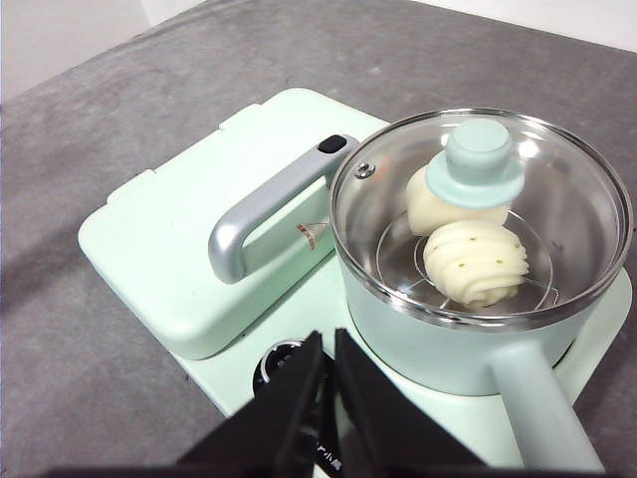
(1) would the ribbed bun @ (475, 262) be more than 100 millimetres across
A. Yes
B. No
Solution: B.
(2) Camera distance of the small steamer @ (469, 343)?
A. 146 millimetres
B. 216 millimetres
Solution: B.
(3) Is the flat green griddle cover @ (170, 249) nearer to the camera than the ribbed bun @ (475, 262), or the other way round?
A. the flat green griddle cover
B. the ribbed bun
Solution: B.
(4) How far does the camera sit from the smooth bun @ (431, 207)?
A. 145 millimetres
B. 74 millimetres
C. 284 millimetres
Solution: C.
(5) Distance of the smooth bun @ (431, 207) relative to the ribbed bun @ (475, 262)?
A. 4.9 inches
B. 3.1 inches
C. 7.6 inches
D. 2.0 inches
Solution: D.
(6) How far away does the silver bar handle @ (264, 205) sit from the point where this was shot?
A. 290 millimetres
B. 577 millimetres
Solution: A.
